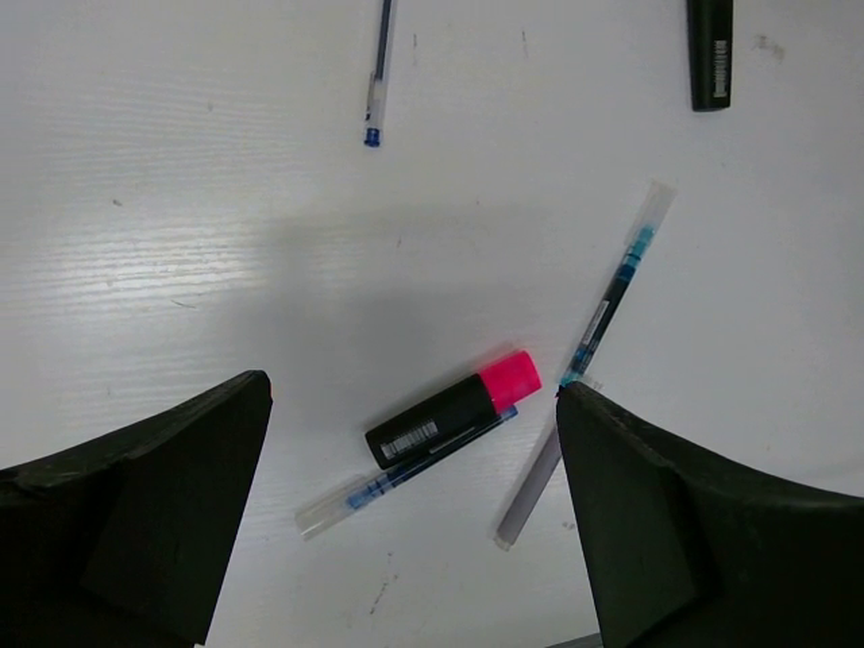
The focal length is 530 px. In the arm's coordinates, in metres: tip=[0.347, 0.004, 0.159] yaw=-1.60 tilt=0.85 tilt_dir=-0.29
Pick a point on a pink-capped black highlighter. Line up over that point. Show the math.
Pink-capped black highlighter: at (452, 409)
Where the gripper would land: (348, 339)
Offset right in the picture: about 0.056 m
Offset up in the picture: about -0.039 m
Picture right, in the arm's axes = (cos(yaw), sin(yaw)) = (cos(-1.60), sin(-1.60)) = (-0.029, -1.000)
Picture up, in the arm's axes = (-sin(yaw), cos(yaw)) = (1.000, -0.029)
Move = offset right * picture right + offset up * picture up = 0.056 * (-0.029, -1.000) + (-0.039) * (1.000, -0.029) = (-0.041, -0.055) m
Goal = tip + move = (0.347, 0.004) + (-0.041, -0.055) = (0.306, -0.051) m
Length of the move = sqrt((-0.041)^2 + (-0.055)^2) = 0.069 m
Lined up to begin with (within 0.02 m)? 0.069 >= 0.02, so no
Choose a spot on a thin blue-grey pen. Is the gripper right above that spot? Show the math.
Thin blue-grey pen: at (405, 466)
Where the gripper would land: (348, 339)
Offset right in the picture: about 0.031 m
Offset up in the picture: about -0.073 m
Picture right, in the arm's axes = (cos(yaw), sin(yaw)) = (cos(-1.60), sin(-1.60)) = (-0.029, -1.000)
Picture up, in the arm's axes = (-sin(yaw), cos(yaw)) = (1.000, -0.029)
Move = offset right * picture right + offset up * picture up = 0.031 * (-0.029, -1.000) + (-0.073) * (1.000, -0.029) = (-0.074, -0.029) m
Goal = tip + move = (0.347, 0.004) + (-0.074, -0.029) = (0.273, -0.025) m
Length of the move = sqrt((-0.074)^2 + (-0.029)^2) = 0.079 m
Lined up (within 0.02 m)? 0.079 >= 0.02, so no
